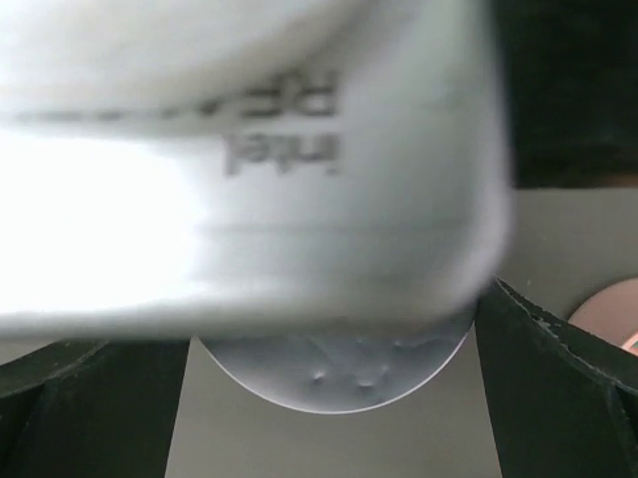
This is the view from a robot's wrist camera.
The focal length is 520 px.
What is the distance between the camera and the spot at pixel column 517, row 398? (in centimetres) 11.2 cm
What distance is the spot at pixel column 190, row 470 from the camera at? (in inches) 8.9 in
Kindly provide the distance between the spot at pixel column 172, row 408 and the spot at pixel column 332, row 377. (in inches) 1.7 in
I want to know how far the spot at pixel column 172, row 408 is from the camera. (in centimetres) 12.9 cm
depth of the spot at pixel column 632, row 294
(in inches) 7.2 in
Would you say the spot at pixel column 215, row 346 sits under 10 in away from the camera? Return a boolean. True
